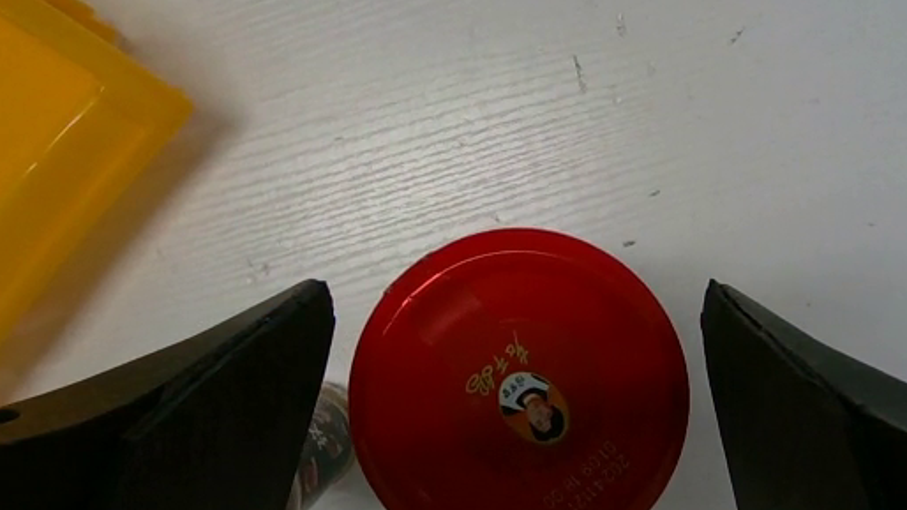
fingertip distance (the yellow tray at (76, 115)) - 0.169 meters
